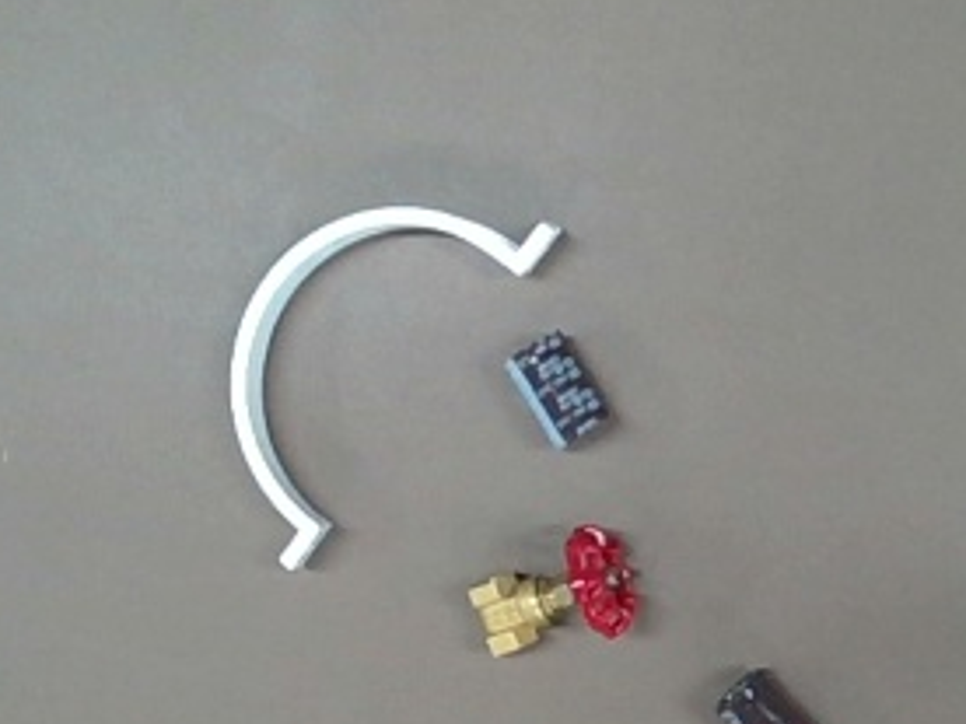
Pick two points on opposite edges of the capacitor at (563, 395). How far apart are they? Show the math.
Real size ≈ 4.7 cm
Edge pixels: (532, 345), (587, 434)
Apparent size = √((587 - 532)² + (434 - 345)²) = 105 px
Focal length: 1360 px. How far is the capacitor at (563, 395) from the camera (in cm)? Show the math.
Distance from the camera = focal length × real size / apparent size = 1360 × 4.7 / 105 = 60.9 cm
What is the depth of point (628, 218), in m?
0.623
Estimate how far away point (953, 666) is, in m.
0.636
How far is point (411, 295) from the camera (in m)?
0.636
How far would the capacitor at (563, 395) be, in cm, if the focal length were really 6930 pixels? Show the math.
Distance from the camera = focal length × real size / apparent size = 6930 × 4.7 / 105 = 310.2 cm
